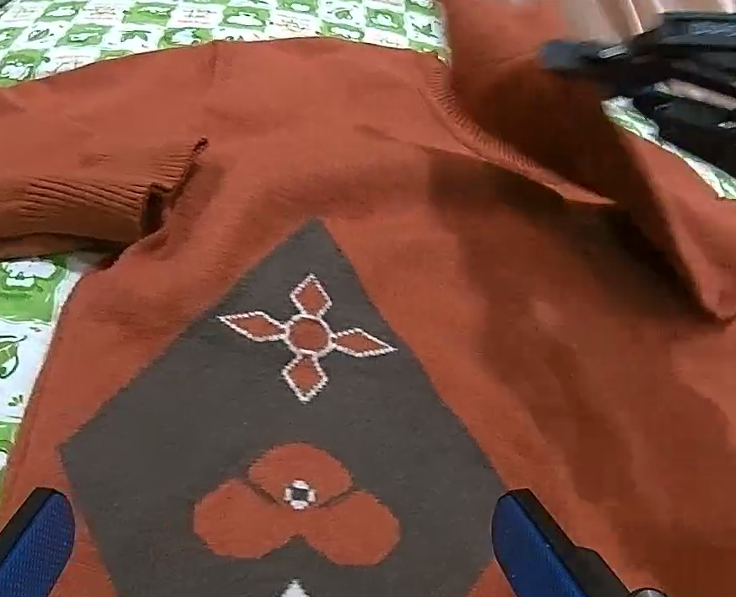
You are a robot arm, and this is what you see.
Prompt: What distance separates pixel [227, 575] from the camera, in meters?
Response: The depth is 0.146 meters.

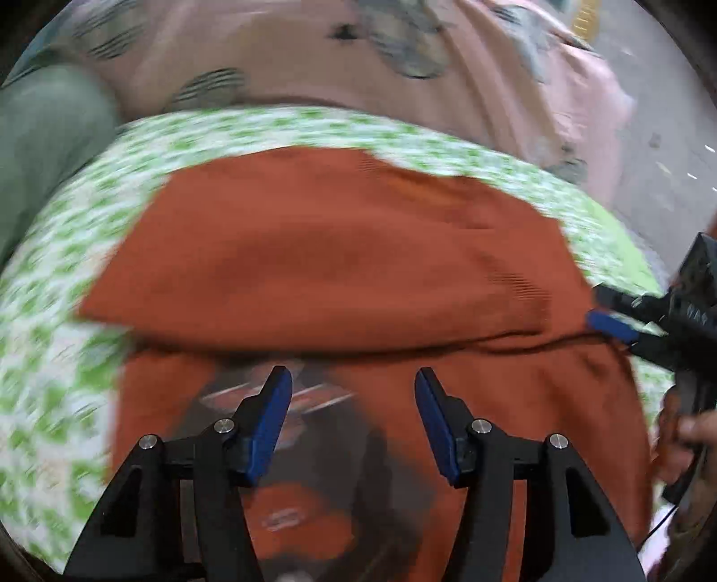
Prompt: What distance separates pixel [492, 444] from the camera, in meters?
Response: The depth is 0.065 meters.

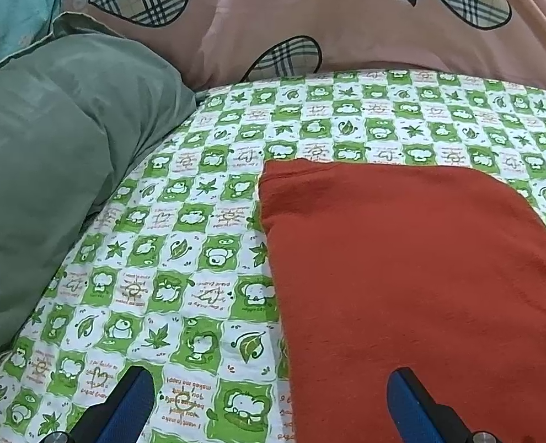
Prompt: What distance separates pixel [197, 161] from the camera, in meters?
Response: The depth is 0.414 meters.

